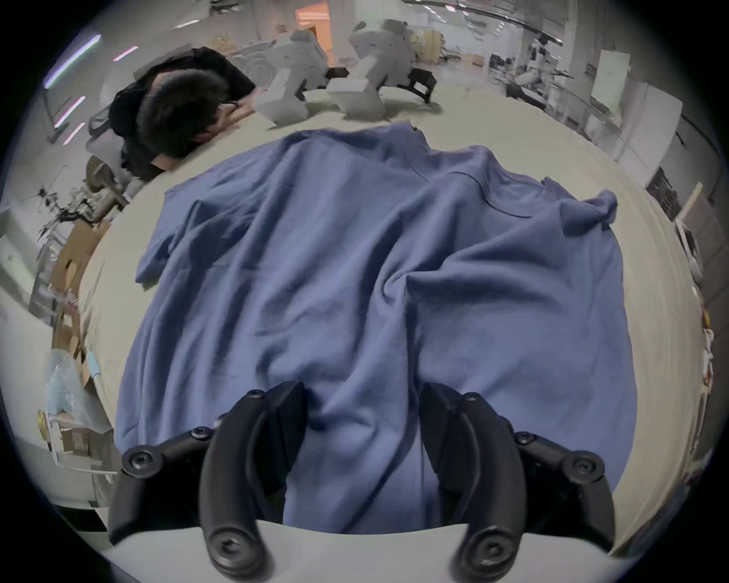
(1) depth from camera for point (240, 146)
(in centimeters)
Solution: Maybe 25.2 centimeters.
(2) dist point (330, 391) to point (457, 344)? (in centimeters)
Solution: That's roughly 9.6 centimeters.
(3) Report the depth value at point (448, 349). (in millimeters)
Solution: Roughly 145 millimeters.
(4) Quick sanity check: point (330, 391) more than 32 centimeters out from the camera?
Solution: No
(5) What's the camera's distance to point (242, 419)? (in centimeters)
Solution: The camera is 7.5 centimeters from point (242, 419).
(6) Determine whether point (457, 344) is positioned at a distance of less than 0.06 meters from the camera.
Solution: No
